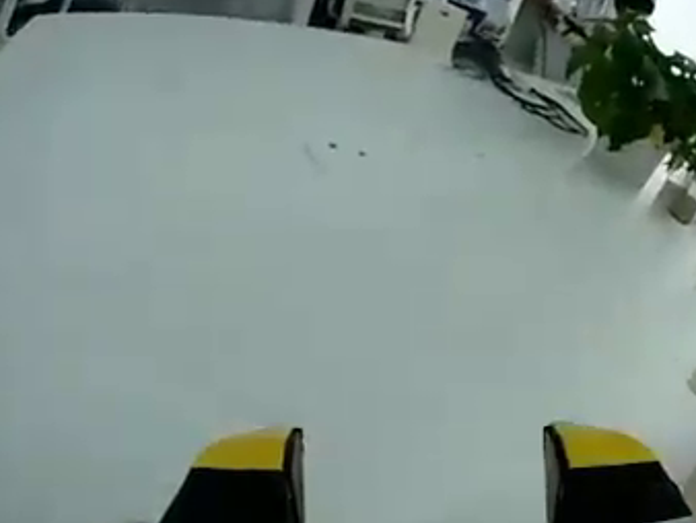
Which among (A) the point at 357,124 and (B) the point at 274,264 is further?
(A) the point at 357,124

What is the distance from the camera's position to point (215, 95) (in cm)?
51.1

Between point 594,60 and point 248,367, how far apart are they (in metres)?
0.76

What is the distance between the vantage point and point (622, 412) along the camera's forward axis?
0.892 ft

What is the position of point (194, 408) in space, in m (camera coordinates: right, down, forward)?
(-0.086, 0.080, 0.218)

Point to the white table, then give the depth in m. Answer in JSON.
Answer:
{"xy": [165, 250], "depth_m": 0.298}

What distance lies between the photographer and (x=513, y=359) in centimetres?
29.8

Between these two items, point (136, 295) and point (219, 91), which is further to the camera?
point (219, 91)

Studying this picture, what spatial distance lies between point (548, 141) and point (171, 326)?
0.73m

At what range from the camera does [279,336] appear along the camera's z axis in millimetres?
270

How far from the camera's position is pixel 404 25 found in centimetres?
268.9

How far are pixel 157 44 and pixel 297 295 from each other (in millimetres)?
569

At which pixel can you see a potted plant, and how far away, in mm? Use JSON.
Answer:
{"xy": [649, 106], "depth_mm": 571}

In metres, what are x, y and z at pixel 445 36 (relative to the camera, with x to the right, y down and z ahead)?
(0.686, -1.682, 2.869)

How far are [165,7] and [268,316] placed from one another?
3.337 ft

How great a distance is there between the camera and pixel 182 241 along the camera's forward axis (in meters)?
0.31

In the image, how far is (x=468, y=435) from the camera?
0.24 metres

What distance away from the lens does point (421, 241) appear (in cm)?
38.3

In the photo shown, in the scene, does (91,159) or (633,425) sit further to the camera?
(91,159)
